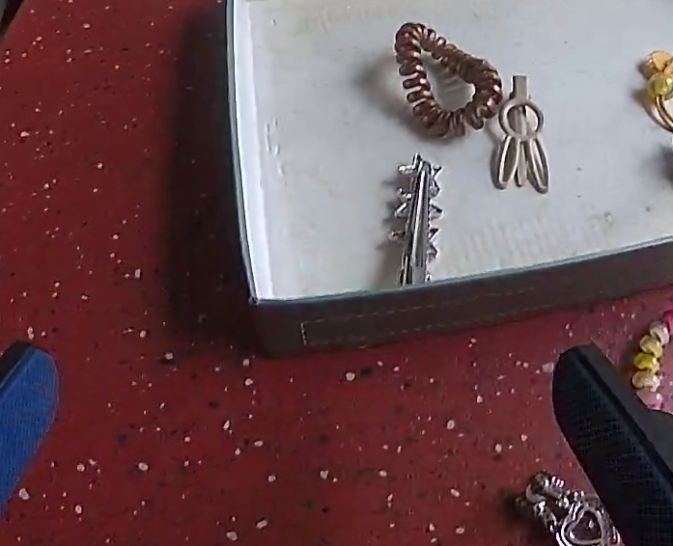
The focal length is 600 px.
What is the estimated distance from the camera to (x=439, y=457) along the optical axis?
0.17 metres

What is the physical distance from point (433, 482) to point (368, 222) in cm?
9.5

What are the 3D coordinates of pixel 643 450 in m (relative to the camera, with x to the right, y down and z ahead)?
(0.047, 0.029, 0.082)

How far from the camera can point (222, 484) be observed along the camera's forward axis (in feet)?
0.55

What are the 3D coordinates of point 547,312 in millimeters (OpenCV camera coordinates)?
(70, 15, 190)

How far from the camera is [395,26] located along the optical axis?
0.906 ft

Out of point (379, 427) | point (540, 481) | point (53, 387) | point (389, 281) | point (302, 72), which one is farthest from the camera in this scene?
point (302, 72)

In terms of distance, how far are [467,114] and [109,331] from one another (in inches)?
6.22

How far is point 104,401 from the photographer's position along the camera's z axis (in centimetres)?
18.3

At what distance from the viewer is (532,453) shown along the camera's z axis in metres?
0.17

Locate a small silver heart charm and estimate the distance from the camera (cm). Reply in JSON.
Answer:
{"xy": [566, 525], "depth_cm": 15.1}

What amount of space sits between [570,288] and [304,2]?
20.9cm

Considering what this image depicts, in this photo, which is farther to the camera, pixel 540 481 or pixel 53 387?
pixel 540 481

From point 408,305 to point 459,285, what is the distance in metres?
0.01

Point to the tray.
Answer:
[563, 248]

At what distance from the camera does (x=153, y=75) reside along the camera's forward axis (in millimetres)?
270

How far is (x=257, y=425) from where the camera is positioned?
0.583 feet

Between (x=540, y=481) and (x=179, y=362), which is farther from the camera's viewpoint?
(x=179, y=362)

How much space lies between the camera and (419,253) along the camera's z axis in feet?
0.64
